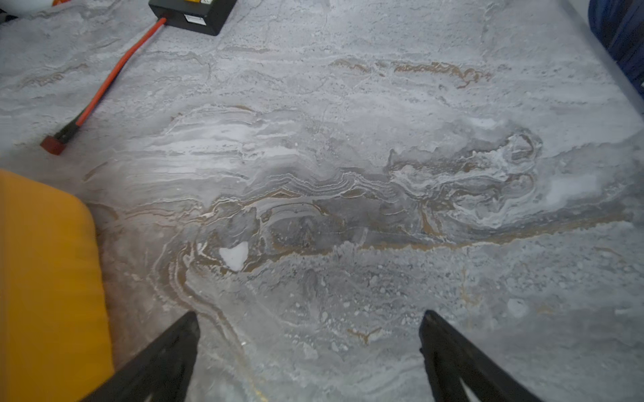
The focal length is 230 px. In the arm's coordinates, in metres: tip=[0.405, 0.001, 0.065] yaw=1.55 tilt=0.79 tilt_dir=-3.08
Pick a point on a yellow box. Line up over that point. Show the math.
Yellow box: at (45, 279)
Spot straight below the gripper: (321, 307)
Gap right in the picture: about -0.153 m
Gap up in the picture: about 0.016 m
Picture right, in the arm's axes = (cos(yaw), sin(yaw)) = (cos(1.55), sin(1.55)) = (0.021, 1.000)
Picture up, in the arm's axes = (-sin(yaw), cos(yaw)) = (-1.000, 0.021)
Move = gap right * picture right + gap up * picture up = -0.153 * (0.021, 1.000) + 0.016 * (-1.000, 0.021) = (-0.019, -0.153) m
New position = tip + move = (0.405, 0.001) + (-0.019, -0.153) = (0.386, -0.152) m
Length of the move = sqrt((-0.019)^2 + (-0.153)^2) = 0.154 m
Lined up already (within 0.02 m)? 0.154 >= 0.02, so no
